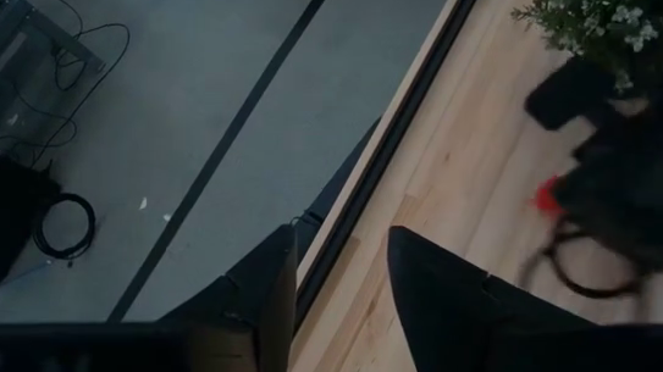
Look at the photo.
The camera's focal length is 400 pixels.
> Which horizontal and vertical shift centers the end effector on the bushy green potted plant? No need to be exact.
Move the gripper 24 cm to the right and 8 cm up.
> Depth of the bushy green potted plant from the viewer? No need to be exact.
It's roughly 32 cm from the lens.
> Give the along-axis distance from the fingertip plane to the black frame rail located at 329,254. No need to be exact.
About 33 cm along the axis.
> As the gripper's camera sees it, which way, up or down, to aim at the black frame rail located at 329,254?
Down from the camera's view.
